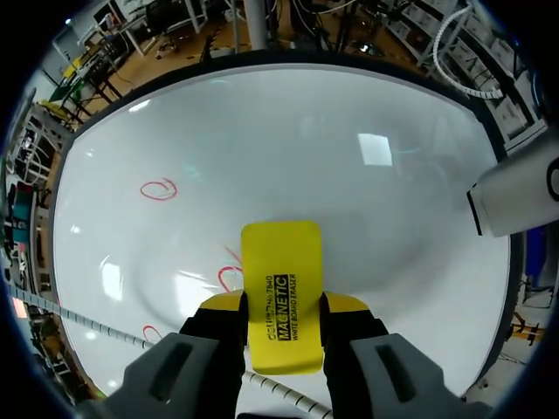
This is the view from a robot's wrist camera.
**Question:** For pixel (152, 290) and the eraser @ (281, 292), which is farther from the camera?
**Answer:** Pixel (152, 290).

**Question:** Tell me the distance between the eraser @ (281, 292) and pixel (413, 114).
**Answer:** 23.0 centimeters.

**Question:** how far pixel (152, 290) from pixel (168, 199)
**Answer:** 8.7 centimeters.

